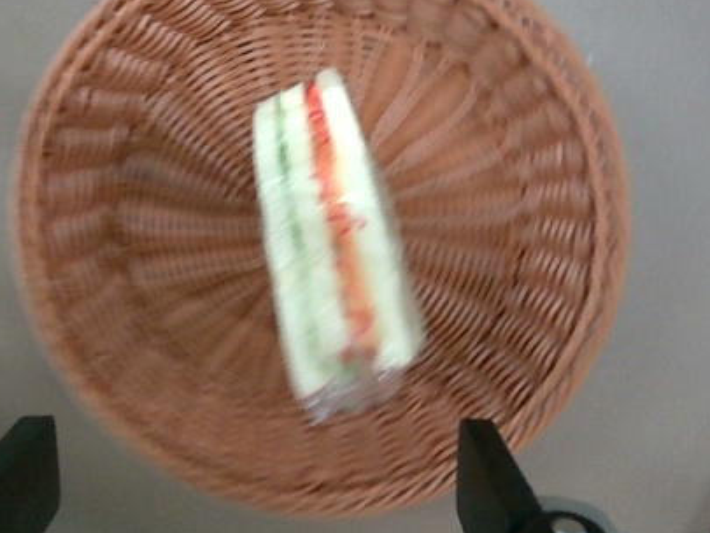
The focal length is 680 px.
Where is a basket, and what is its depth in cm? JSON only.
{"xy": [116, 99], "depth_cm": 33.9}
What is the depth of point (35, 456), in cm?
13.7
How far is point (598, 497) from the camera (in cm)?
39.9
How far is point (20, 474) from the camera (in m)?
0.129
